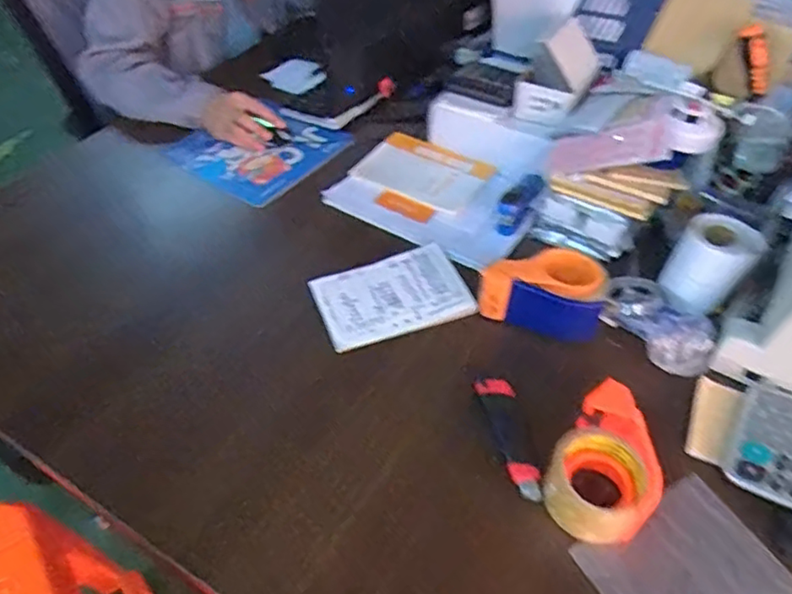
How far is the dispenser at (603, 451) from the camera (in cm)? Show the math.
Edges: (605, 378), (605, 545)
Physical size parallel to the image plane ≈ 16.8 cm
Apparent size = 545 - 378 = 167 px
Focal length ≈ 620 px
Depth = focal length * physical size / apparent size = 620 * 16.8 / 167 = 62.4 cm
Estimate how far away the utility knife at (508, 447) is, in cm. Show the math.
Edges: (489, 377), (538, 502)
Physical size parallel to the image plane ≈ 14.7 cm
Apparent size = sqrt((538 - 489)^2 + (502 - 377)^2) = 134 px
Depth = focal length * physical size / apparent size = 620 * 14.7 / 134 = 68.0 cm
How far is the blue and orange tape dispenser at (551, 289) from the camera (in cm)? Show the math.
Edges: (477, 292), (607, 292)
Physical size parallel to the image plane ≈ 16.3 cm
Apparent size = 607 - 477 = 130 px
Depth = focal length * physical size / apparent size = 620 * 16.3 / 130 = 77.7 cm
